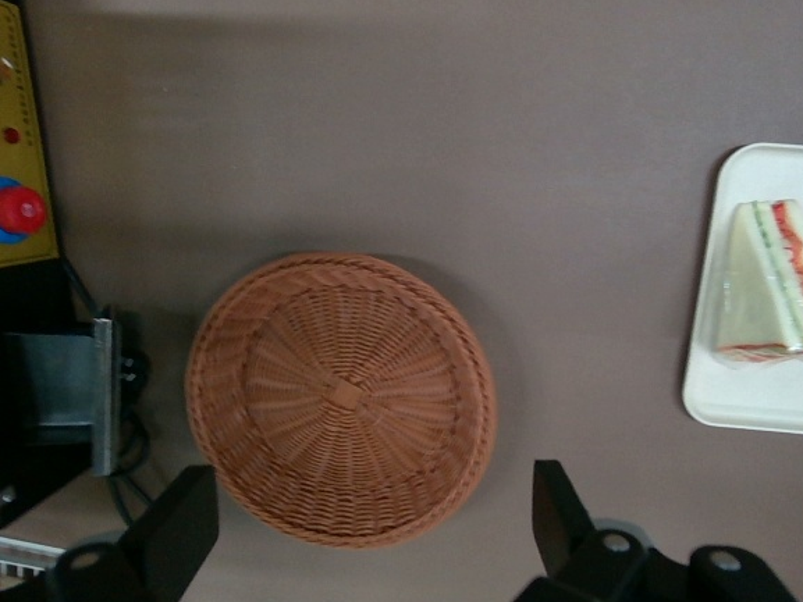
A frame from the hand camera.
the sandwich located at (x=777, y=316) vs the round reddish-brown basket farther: the round reddish-brown basket
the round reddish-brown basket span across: 28.8 cm
